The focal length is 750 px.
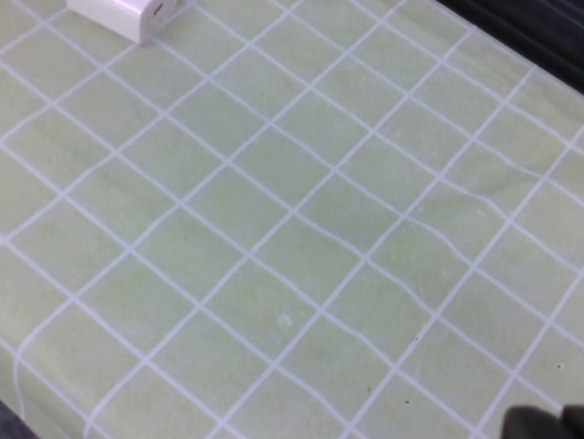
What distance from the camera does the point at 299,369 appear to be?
0.378 m

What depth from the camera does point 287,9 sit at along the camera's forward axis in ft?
1.691

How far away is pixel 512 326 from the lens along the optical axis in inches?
16.35

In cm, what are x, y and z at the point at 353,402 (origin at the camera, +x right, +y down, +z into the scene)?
(3.0, 9.1, 37.4)

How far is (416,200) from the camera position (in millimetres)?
449

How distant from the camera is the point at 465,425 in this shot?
38.0 centimetres

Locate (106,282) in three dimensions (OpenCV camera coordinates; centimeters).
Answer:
(-9.5, 3.2, 38.3)

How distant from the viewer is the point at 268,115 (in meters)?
0.463

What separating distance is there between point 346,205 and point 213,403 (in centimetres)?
14.2

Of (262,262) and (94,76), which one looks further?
(94,76)

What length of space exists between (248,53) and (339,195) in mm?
117

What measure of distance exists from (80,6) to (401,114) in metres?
0.209

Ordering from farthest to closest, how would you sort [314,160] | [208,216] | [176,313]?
[314,160], [208,216], [176,313]

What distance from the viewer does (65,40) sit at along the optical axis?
18.21 inches

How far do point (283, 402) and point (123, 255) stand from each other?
113 mm

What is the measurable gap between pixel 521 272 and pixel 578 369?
6.1 cm

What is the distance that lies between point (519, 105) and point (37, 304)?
0.328 m

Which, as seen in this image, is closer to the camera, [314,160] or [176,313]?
[176,313]

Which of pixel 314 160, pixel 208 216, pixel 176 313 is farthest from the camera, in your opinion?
pixel 314 160

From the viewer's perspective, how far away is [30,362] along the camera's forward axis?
1.179 ft

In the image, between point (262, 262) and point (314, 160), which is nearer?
point (262, 262)

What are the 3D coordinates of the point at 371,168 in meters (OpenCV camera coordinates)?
(0.047, -0.030, 0.455)

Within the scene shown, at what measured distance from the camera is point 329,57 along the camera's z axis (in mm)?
499
